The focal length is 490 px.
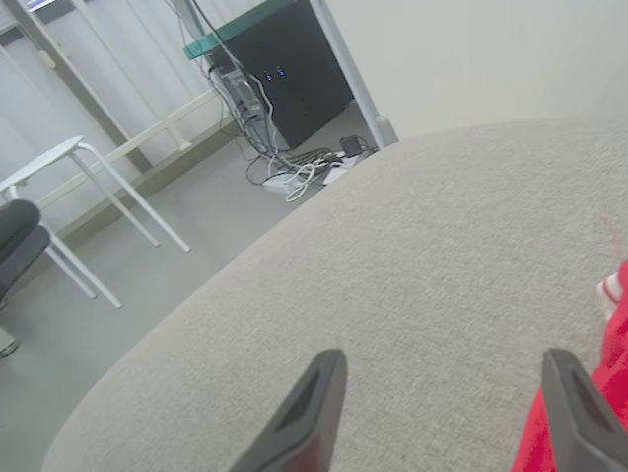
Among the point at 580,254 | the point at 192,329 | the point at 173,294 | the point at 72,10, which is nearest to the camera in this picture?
the point at 580,254

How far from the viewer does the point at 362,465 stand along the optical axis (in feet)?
0.63

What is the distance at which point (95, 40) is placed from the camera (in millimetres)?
3065

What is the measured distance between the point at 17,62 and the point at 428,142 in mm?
3016

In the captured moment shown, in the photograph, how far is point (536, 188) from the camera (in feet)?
0.99

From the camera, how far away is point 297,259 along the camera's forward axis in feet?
1.33

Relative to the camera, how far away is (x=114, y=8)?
3.05m

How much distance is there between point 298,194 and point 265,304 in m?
1.57

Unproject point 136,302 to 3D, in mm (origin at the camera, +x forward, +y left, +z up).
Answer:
(2108, 678, -272)

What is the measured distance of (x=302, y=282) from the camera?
0.36m

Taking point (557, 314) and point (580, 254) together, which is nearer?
point (557, 314)

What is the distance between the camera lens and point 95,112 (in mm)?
3148

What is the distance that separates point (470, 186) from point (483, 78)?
0.56 metres

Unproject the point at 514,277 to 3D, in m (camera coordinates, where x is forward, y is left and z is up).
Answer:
(0.232, -0.099, -0.019)

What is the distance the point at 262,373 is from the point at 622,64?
2.089 ft

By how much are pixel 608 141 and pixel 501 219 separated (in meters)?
0.11

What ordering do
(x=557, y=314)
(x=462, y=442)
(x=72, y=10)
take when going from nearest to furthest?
1. (x=462, y=442)
2. (x=557, y=314)
3. (x=72, y=10)

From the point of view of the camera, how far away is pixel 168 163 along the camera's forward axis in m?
3.09

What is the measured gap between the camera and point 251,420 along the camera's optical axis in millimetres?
263

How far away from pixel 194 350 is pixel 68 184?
266.7cm

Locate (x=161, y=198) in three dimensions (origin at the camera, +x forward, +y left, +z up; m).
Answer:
(3.214, 0.862, 0.194)

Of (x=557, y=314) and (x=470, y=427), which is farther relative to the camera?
(x=557, y=314)

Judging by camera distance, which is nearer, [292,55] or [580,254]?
[580,254]
